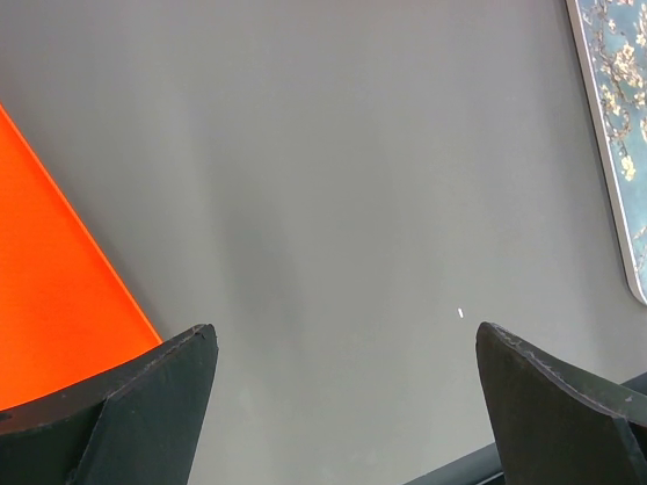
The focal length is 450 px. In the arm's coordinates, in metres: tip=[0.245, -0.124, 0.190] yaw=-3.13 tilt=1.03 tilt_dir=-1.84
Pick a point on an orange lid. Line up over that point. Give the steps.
Orange lid: at (53, 317)
Going straight down, the gripper lands at: (243, 329)
Error right in the picture ≈ -0.112 m
Error up in the picture ≈ 0.007 m
Picture right, in the arm's axes = (cos(yaw), sin(yaw)) = (cos(-3.13), sin(-3.13)) = (-1.000, -0.012)
Picture up, in the arm's axes = (-sin(yaw), cos(yaw)) = (0.012, -1.000)
Move = error right · picture right + error up · picture up = -0.112 · (-1.000, -0.012) + 0.007 · (0.012, -1.000) = (0.112, -0.006) m
New position = tip + move = (0.245, -0.124) + (0.112, -0.006) = (0.357, -0.130) m
Length of the move = √(0.112² + (-0.006)²) = 0.112 m
Lined up already (within 0.02 m)? 0.112 ≥ 0.02, so no
